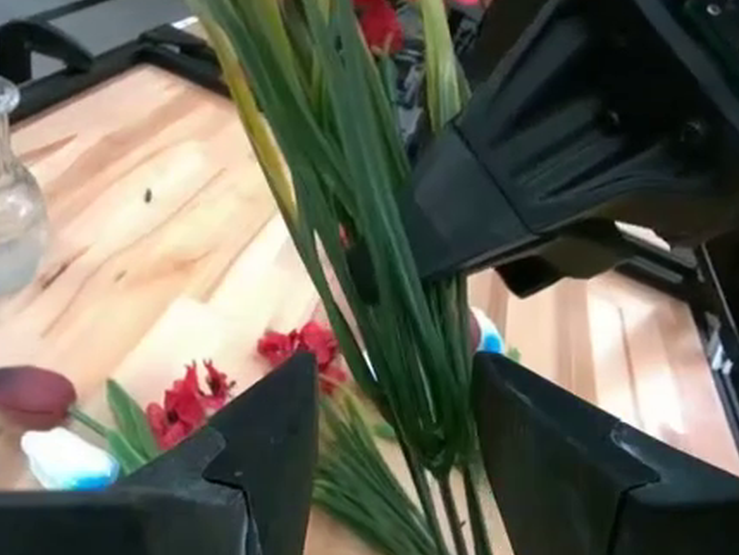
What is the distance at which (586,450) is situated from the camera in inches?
2.66

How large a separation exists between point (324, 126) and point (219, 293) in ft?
1.132

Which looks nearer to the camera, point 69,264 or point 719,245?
point 719,245

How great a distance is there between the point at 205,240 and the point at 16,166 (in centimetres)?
16.5

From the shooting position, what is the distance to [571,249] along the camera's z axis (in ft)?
0.479

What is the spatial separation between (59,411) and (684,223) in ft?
1.017

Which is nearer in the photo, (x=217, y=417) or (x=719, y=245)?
(x=217, y=417)

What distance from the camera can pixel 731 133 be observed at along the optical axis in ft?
0.344

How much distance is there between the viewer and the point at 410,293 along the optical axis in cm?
10.9

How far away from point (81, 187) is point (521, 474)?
0.479m

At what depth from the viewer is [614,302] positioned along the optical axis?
0.637m

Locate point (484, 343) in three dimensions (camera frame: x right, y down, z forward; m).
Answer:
(0.094, 0.054, 0.460)

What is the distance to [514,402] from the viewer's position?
0.085 meters

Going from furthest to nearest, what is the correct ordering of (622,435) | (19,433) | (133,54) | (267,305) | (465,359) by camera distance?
1. (133,54)
2. (267,305)
3. (19,433)
4. (465,359)
5. (622,435)

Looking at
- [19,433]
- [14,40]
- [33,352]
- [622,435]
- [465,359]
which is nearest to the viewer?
[622,435]

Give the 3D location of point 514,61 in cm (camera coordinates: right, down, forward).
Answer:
(3.0, -4.5, 11.9)

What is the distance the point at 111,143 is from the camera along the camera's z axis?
524 mm

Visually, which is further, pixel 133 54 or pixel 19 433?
pixel 133 54

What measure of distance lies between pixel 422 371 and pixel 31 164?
0.479 meters

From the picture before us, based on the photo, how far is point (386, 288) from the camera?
11.0 centimetres

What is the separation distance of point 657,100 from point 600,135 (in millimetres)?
12

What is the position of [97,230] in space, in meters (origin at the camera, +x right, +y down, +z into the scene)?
(-0.218, -0.038, 0.436)

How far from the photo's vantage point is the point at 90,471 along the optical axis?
26.6 centimetres
